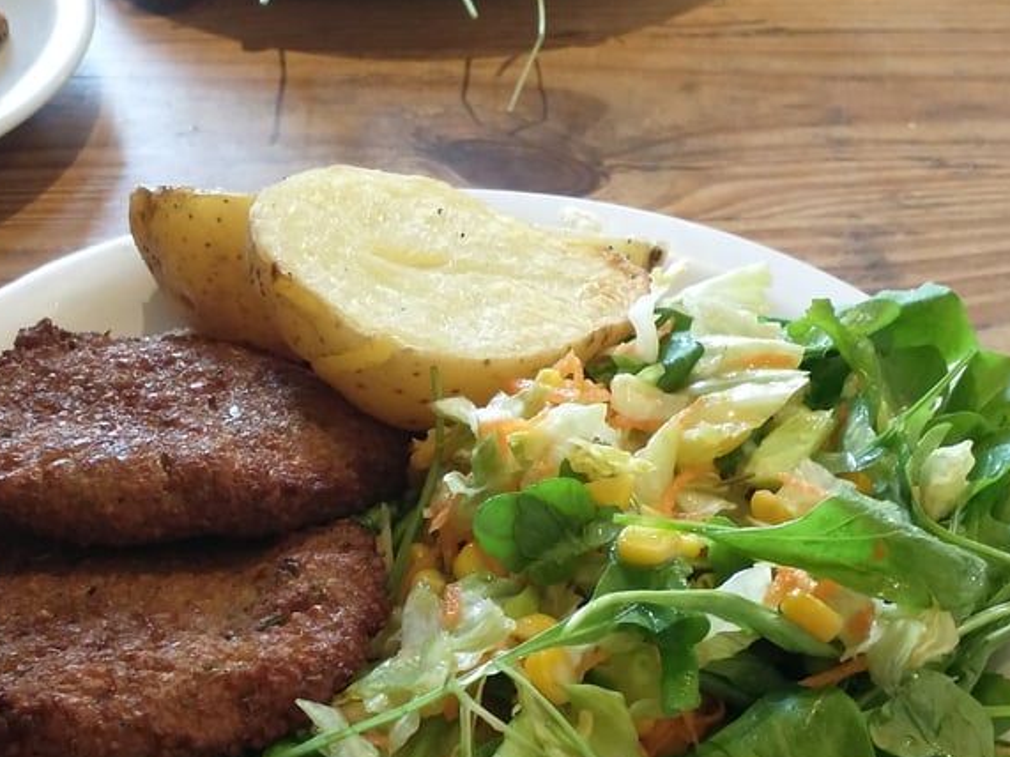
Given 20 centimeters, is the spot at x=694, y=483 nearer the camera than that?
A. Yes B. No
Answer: B
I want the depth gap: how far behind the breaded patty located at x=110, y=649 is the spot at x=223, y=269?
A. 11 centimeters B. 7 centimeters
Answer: B
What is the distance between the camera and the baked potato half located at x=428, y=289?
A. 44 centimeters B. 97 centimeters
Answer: A
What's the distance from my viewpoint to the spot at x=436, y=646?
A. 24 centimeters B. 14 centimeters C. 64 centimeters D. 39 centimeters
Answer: D
